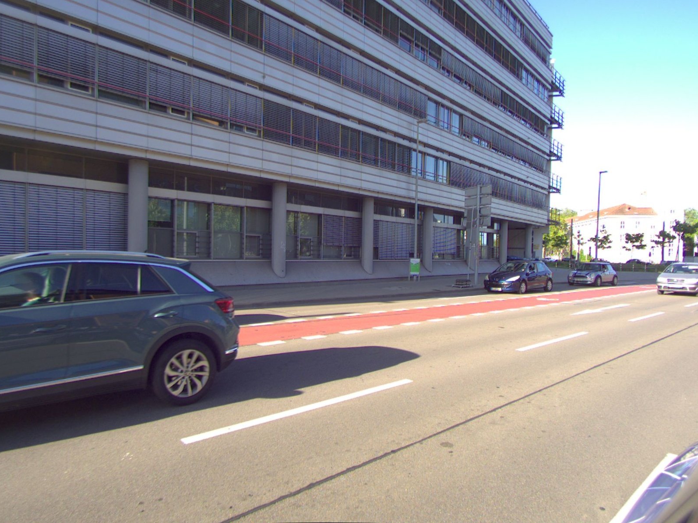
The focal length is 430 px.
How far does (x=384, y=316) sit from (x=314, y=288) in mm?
6947

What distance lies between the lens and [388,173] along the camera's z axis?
2281 centimetres

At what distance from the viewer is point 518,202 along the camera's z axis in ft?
119

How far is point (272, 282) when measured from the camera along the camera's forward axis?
17.8 metres

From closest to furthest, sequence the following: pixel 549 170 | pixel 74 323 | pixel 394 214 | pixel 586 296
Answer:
pixel 74 323 → pixel 586 296 → pixel 394 214 → pixel 549 170

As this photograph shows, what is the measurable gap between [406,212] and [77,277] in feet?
77.0

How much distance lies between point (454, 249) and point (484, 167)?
6096mm

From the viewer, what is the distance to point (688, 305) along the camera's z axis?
48.6 feet

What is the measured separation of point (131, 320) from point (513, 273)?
1864 cm

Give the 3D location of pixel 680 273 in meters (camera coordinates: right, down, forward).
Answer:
(14.79, 0.52, 20.14)

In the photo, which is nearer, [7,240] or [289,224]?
[7,240]

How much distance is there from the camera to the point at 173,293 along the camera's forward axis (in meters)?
4.42

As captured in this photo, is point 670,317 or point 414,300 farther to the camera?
point 414,300

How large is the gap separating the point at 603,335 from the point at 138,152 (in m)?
13.4

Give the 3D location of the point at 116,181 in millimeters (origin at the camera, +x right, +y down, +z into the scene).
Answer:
(-7757, -2585, 14041)

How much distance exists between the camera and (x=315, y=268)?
65.9 feet

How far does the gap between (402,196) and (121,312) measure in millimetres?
21070

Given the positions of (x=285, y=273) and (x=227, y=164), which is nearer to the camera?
(x=227, y=164)

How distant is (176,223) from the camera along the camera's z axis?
15855 millimetres

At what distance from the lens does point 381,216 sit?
24.3 m

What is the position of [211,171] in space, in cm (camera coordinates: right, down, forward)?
(-527, -332, 1634)

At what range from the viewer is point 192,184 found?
1600cm

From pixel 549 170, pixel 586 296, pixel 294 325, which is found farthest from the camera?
pixel 549 170
